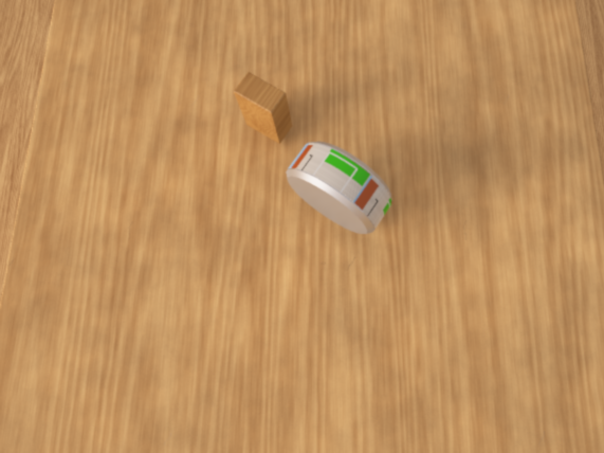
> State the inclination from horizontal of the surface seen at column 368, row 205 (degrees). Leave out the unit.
48
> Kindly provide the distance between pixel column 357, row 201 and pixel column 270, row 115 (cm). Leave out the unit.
10.7
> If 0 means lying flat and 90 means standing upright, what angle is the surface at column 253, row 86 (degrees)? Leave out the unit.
0
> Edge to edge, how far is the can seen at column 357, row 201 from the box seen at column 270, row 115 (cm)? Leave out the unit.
3.4
